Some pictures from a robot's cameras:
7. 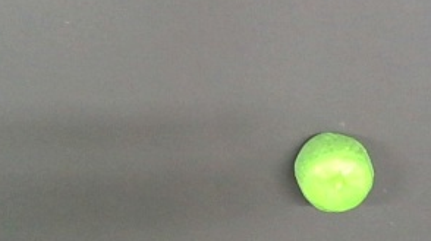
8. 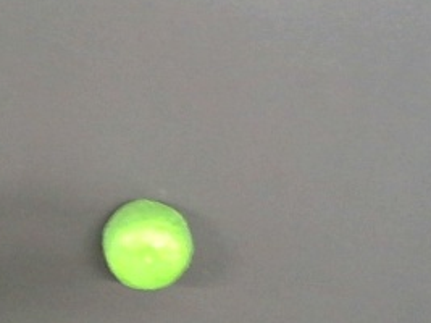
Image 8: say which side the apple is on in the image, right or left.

left

